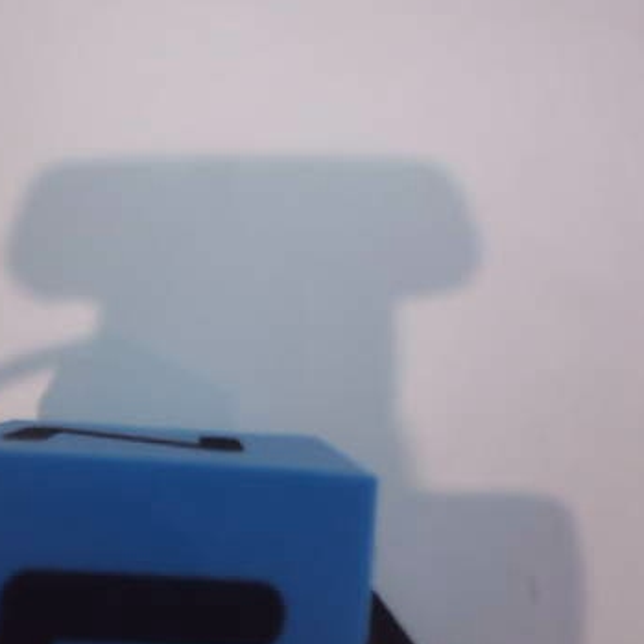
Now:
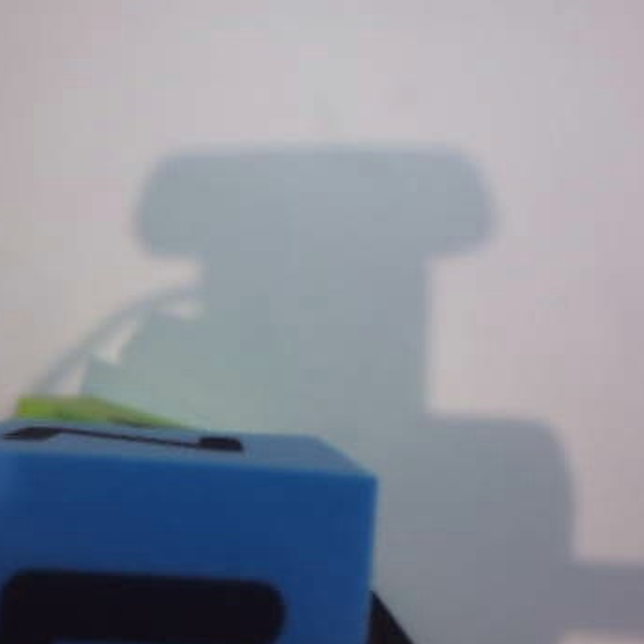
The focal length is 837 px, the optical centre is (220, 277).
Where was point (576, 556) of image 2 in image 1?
out of view
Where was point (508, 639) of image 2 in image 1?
out of view
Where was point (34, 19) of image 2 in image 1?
out of view
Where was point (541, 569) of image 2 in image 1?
out of view
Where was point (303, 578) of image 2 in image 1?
moved
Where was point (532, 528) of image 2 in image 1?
out of view
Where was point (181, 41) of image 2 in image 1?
out of view
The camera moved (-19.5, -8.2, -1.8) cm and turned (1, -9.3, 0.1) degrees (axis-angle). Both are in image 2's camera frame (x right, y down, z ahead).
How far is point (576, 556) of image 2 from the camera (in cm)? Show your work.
Match in image 1: out of view, so can't triangulate
Depth by eye ~ 18.9 cm
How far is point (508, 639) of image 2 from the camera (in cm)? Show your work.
Match in image 1: out of view, so can't triangulate
Depth by eye ~ 18.8 cm
